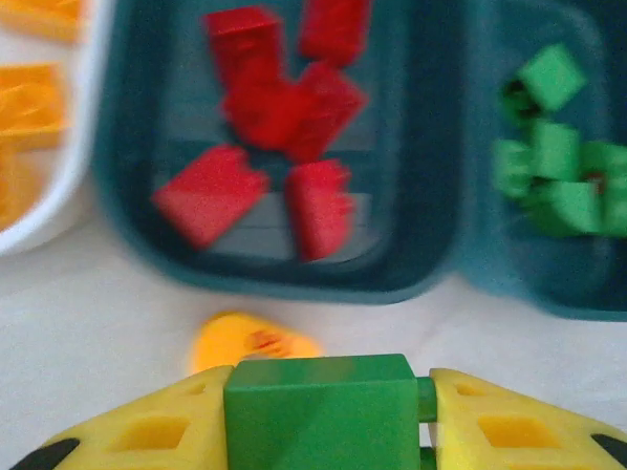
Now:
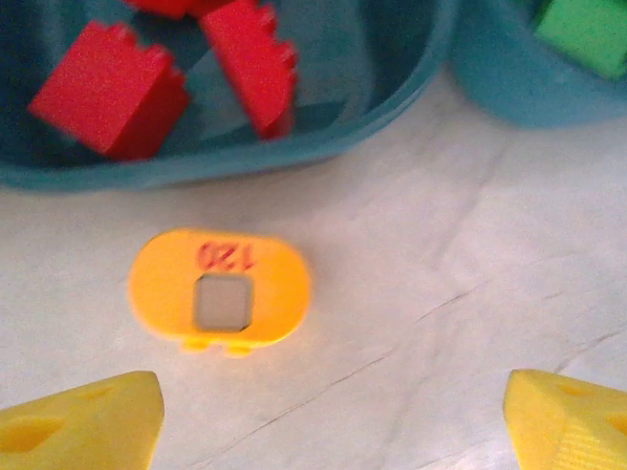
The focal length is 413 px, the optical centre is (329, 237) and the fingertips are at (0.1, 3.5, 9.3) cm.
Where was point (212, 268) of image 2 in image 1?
[256, 351]
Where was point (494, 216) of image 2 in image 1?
[445, 345]
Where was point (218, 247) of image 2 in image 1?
[266, 335]
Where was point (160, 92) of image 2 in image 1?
[246, 204]
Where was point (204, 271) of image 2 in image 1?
[250, 351]
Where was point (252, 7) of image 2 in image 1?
[335, 167]
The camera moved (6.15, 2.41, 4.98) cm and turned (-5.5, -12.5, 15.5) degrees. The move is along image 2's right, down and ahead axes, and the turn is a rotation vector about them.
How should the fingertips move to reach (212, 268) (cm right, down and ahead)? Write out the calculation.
In image 1: (256, 351)
Lens distortion: small
Corrected for the turn = (256, 351) rotated by (5.5, 12.5, -15.5) degrees = (373, 312)
Shift in x = 373 - 212 = 161 px
Pixels from centre = 373 - 329 = 44 px
Depth = (focal length × move right - pixels from centre × move ahead) / shift = (413 × 6.15 - 44 × 4.98) / 161 = (2539.95 - 219.12) / 161 = 2320.83 / 161 = 14.4 cm
Right of the camera = (x - centre x) × depth / focal length = (212 - 329) × 14.4 / 413 = -4.1 cm
Down from the camera = (y - centre y) × depth / focal length = (268 - 237) × 14.4 / 413 = 1.1 cm
From the fingertips = (right, down, depth) - fingertips = (-4.1, 1.1, 14.4) - (0.1, 3.5, 9.3) = (-4.2, -2.4, 5.1) cm
If I closed now, would that point be between the fingertips? no
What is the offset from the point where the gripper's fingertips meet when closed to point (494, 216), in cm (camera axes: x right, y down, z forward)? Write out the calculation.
In image 1: (445, 345)
Lens distortion: small
Corrected for the turn = (445, 345) rotated by (5.5, 12.5, -15.5) degrees = (569, 262)
Shift in x = 569 - 494 = 75 px
Pixels from centre = 569 - 329 = 240 px
Depth = (focal length × move right - pixels from centre × move ahead) / shift = (413 × 6.15 - 240 × 4.98) / 75 = (2539.95 - 1195.2) / 75 = 1344.75 / 75 = 17.9 cm
Right of the camera = (x - centre x) × depth / focal length = (494 - 329) × 17.9 / 413 = 7.2 cm
Down from the camera = (y - centre y) × depth / focal length = (216 - 237) × 17.9 / 413 = -0.9 cm
From the fingertips = (right, down, depth) - fingertips = (7.2, -0.9, 17.9) - (0.1, 3.5, 9.3) = (7.1, -4.4, 8.6) cm
If I closed now, would that point be between the fingertips? no
